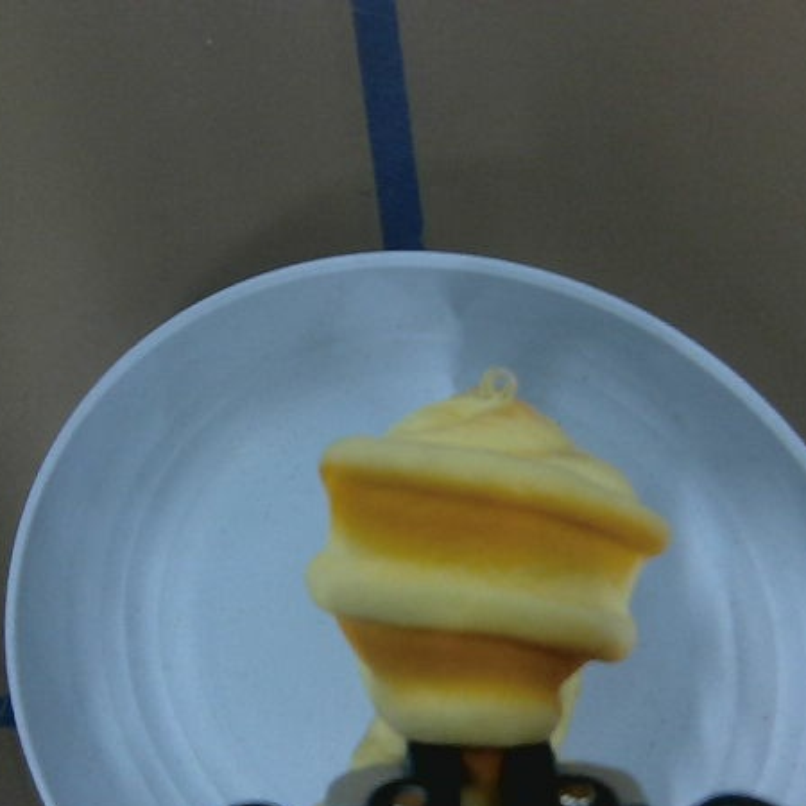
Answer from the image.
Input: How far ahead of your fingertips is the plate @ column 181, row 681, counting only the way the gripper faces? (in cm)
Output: 6.0 cm
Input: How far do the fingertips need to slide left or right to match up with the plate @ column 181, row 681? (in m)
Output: 0.072 m left
